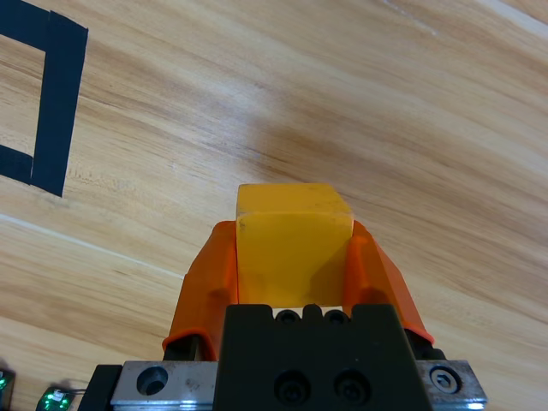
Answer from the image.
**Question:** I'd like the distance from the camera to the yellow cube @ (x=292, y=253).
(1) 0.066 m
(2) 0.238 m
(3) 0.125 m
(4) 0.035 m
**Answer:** (3) 0.125 m

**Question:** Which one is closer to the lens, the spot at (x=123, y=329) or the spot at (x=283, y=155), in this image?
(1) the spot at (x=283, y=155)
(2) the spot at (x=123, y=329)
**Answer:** (1) the spot at (x=283, y=155)

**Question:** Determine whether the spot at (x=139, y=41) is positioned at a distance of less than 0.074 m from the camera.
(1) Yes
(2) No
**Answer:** (2) No

